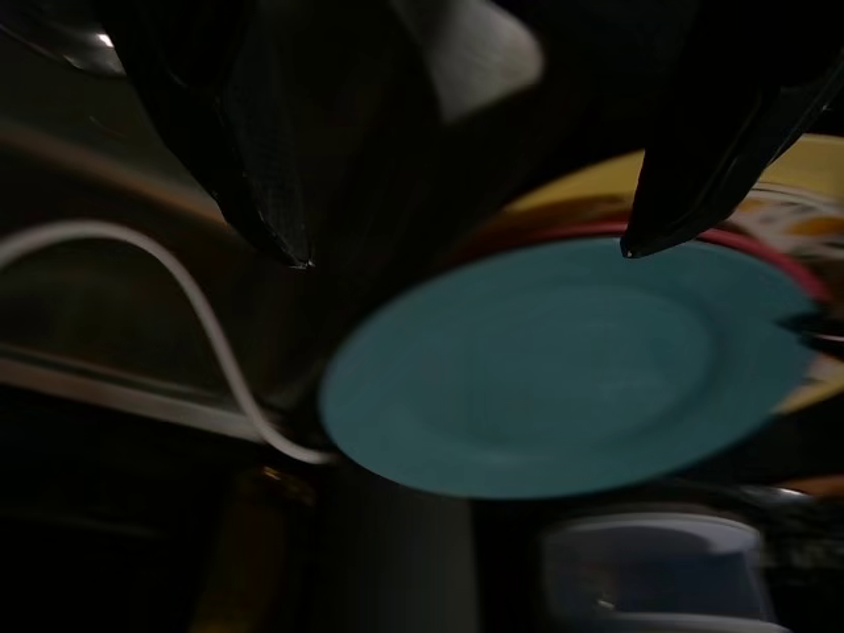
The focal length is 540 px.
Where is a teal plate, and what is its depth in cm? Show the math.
Pixel: (563, 368)
Edges: (320, 397), (798, 340)
Apparent span = sqrt((798 - 320)^2 + (397 - 340)^2) = 481 px
Actual span ≈ 18.4 cm
Depth = focal length * actual span / apparent span = 540 * 18.4 / 481 = 20.7 cm
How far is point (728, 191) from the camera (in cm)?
8.2
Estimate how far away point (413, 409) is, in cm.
23.8
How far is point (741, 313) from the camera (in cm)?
19.4
